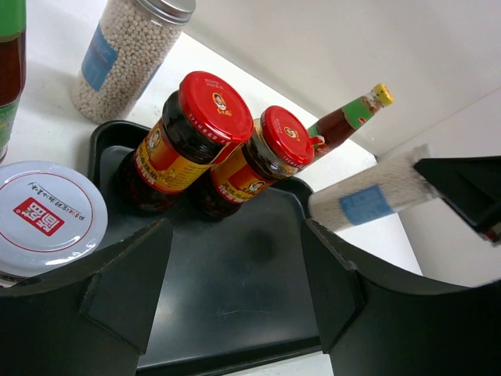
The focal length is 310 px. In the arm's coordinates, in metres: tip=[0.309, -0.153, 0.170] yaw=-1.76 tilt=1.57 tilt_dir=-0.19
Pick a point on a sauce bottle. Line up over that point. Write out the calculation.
Sauce bottle: pixel (341, 123)
Where the gripper would land: (111, 309)
Gap right in the picture ≈ 0.213 m
Gap up in the picture ≈ 0.281 m
Picture right, in the arm's axes = (cos(yaw), sin(yaw)) = (cos(-1.76), sin(-1.76)) = (-0.188, -0.982)
Picture up, in the arm's axes = (-sin(yaw), cos(yaw)) = (0.982, -0.188)
Move = gap right × picture right + gap up × picture up = 0.213 × (-0.188, -0.982) + 0.281 × (0.982, -0.188) = (0.236, -0.262) m
Goal = tip + move = (0.309, -0.153) + (0.236, -0.262) = (0.545, -0.415) m
Length of the move = √(0.236² + (-0.262)²) = 0.353 m
Lined up before the move (within 0.02 m)? 0.353 ≥ 0.02, so no
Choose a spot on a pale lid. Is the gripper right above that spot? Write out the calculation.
Pale lid: pixel (52, 209)
Where the gripper would land: (111, 309)
Gap right in the picture ≈ -0.071 m
Gap up in the picture ≈ 0.011 m
Picture right, in the arm's axes = (cos(yaw), sin(yaw)) = (cos(-1.76), sin(-1.76)) = (-0.188, -0.982)
Picture up, in the arm's axes = (-sin(yaw), cos(yaw)) = (0.982, -0.188)
Move = gap right × picture right + gap up × picture up = -0.071 × (-0.188, -0.982) + 0.011 × (0.982, -0.188) = (0.024, 0.068) m
Goal = tip + move = (0.309, -0.153) + (0.024, 0.068) = (0.333, -0.085) m
Length of the move = √(0.024² + 0.068²) = 0.072 m
Lined up (within 0.02 m)? 0.072 ≥ 0.02, so no
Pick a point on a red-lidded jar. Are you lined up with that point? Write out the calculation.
Red-lidded jar: pixel (206, 121)
Where the gripper would land: (111, 309)
Gap right in the picture ≈ -0.013 m, ignoring height (the point only appears right of the landing spot because of the viewpoint)
Gap up in the picture ≈ 0.089 m
Picture right, in the arm's axes = (cos(yaw), sin(yaw)) = (cos(-1.76), sin(-1.76)) = (-0.188, -0.982)
Picture up, in the arm's axes = (-sin(yaw), cos(yaw)) = (0.982, -0.188)
Move = gap right × picture right + gap up × picture up = -0.013 × (-0.188, -0.982) + 0.089 × (0.982, -0.188) = (0.090, -0.004) m
Goal = tip + move = (0.309, -0.153) + (0.090, -0.004) = (0.399, -0.157) m
Length of the move = √(0.090² + (-0.004)²) = 0.090 m
Lined up (within 0.02 m)? 0.090 ≥ 0.02, so no
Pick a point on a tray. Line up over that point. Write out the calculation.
Tray: pixel (236, 307)
Where the gripper would land: (111, 309)
Gap right in the picture ≈ 0.125 m
Gap up in the picture ≈ 0.028 m
Picture right, in the arm's axes = (cos(yaw), sin(yaw)) = (cos(-1.76), sin(-1.76)) = (-0.188, -0.982)
Picture up, in the arm's axes = (-sin(yaw), cos(yaw)) = (0.982, -0.188)
Move = gap right × picture right + gap up × picture up = 0.125 × (-0.188, -0.982) + 0.028 × (0.982, -0.188) = (0.004, -0.128) m
Goal = tip + move = (0.309, -0.153) + (0.004, -0.128) = (0.313, -0.281) m
Length of the move = √(0.004² + (-0.128)²) = 0.128 m
Lined up before the move (within 0.02 m)? 0.128 ≥ 0.02, so no
